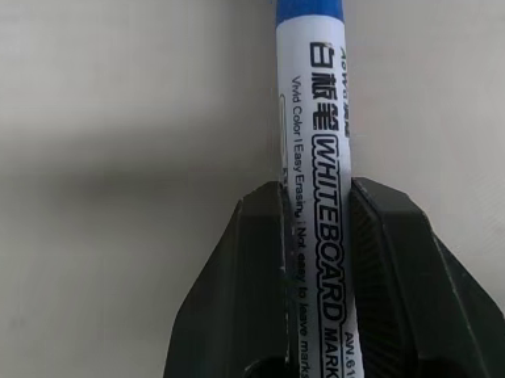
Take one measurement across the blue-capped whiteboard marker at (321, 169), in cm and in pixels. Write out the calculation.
True span ≈ 1.2 cm
Endpoints: (281, 172), (350, 168)
Span in the image = sqrt((350 - 281)^2 + (172 - 168)^2) = 69 px
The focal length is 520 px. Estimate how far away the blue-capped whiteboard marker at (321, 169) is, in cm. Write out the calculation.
Depth = focal length * true span / span in the image = 520 * 1.2 / 69 = 9.0 cm
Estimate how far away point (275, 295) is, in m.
0.064
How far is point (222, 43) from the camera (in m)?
0.110
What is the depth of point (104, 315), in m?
0.099
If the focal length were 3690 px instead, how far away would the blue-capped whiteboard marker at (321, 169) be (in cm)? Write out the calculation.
Depth = focal length * true span / span in the image = 3690 * 1.2 / 69 = 64.2 cm
